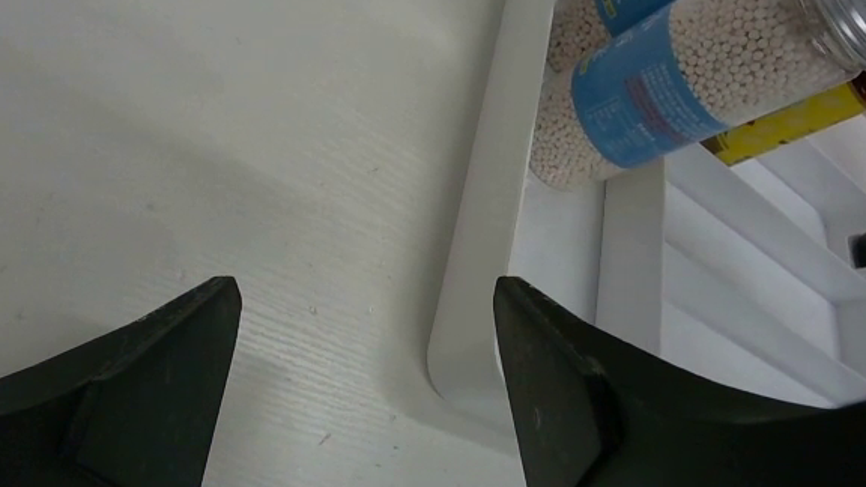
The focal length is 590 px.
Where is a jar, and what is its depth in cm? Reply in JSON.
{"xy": [776, 32], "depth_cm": 20.1}
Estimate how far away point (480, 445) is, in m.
0.239
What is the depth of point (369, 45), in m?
0.271
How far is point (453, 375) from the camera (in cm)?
22.0
